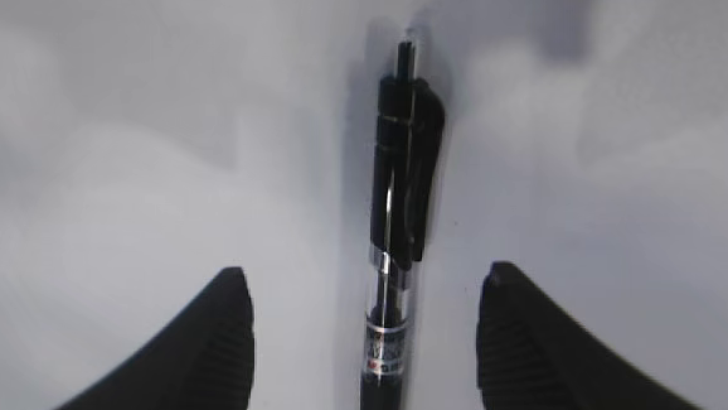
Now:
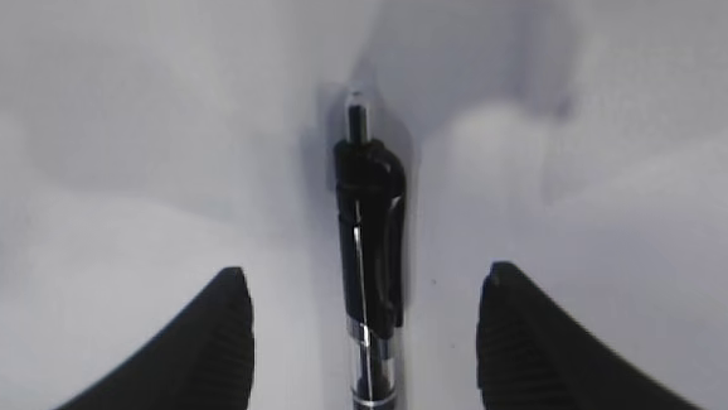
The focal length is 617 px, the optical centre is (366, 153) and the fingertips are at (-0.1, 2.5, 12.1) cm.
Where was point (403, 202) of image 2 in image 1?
[439, 142]
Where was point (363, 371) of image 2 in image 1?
[378, 298]
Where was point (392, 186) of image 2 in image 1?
[431, 124]
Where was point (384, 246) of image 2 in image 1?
[415, 181]
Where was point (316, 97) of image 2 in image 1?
[367, 33]
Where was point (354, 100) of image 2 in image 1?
[406, 37]
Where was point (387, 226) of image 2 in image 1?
[420, 162]
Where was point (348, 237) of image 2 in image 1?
[381, 168]
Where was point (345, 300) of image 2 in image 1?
[371, 228]
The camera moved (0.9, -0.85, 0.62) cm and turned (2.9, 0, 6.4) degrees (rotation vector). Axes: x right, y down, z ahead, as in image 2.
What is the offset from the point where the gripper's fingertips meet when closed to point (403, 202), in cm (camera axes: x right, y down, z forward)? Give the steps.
In image 1: (439, 142)
Lens distortion: small
With the camera's turn undone = (439, 142) rotated by (-2.9, 0, -6.4) degrees = (439, 165)
Shift in y = 165 - 202 = -37 px
Pixels from centre = 165 - 153 = 12 px
Depth = (focal length * move down - pixels from centre * move ahead) / shift = (617 * (-0.85) - 12 * 0.62) / (-37) = (-524.45 - 7.44) / (-37) = -531.89 / (-37) = 14.4 cm
Right of the camera = (x - centre x) * depth / focal length = (403 - 366) * 14.4 / 617 = 0.9 cm
Down from the camera = (y - centre y) * depth / focal length = (202 - 153) * 14.4 / 617 = 1.1 cm
From the fingertips = (right, down, depth) - fingertips = (0.9, 1.1, 14.4) - (-0.1, 2.5, 12.1) = (1.0, -1.4, 2.3) cm
Would closing now pinch that exact spot? no
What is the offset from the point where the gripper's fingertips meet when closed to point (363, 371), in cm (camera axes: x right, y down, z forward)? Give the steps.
In image 1: (378, 298)
Lens distortion: small
With the camera's turn undone = (378, 298) rotated by (-2.9, 0, -6.4) degrees = (396, 329)
Shift in y = 329 - 371 = -42 px
Pixels from centre = 329 - 153 = 176 px
Depth = (focal length * move down - pixels from centre * move ahead) / shift = (617 * (-0.85) - 176 * 0.62) / (-42) = (-524.45 - 109.12) / (-42) = -633.57 / (-42) = 15.1 cm
Right of the camera = (x - centre x) * depth / focal length = (363 - 366) * 15.1 / 617 = -0.1 cm
Down from the camera = (y - centre y) * depth / focal length = (371 - 153) * 15.1 / 617 = 5.3 cm
From the fingertips = (right, down, depth) - fingertips = (-0.1, 5.3, 15.1) - (-0.1, 2.5, 12.1) = (0.0, 2.8, 3.0) cm
Would closing now pinch that exact spot? no
